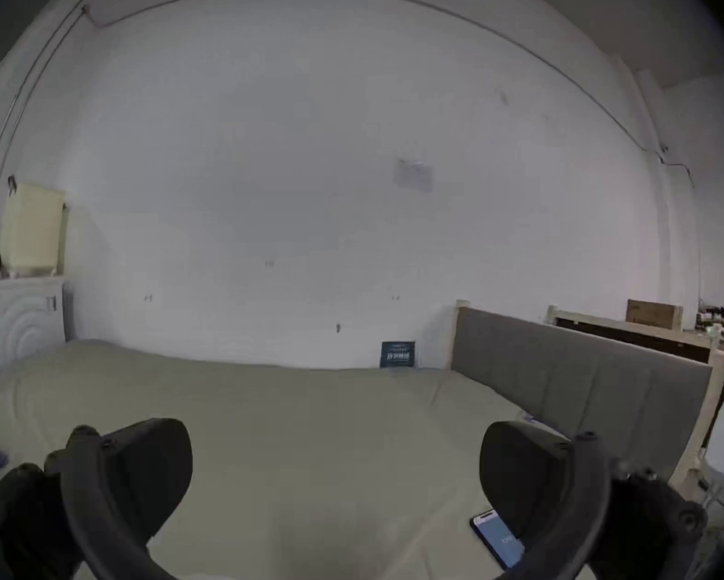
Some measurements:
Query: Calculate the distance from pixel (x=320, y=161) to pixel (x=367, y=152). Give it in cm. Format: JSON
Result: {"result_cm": 24.5}
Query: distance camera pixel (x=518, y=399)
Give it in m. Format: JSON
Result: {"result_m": 0.731}
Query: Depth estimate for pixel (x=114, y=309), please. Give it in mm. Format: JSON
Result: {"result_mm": 962}
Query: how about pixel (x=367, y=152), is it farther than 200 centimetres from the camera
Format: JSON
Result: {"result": false}
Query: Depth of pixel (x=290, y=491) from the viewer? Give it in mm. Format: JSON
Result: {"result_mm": 391}
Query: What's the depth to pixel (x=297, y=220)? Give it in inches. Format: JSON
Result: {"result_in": 45.8}
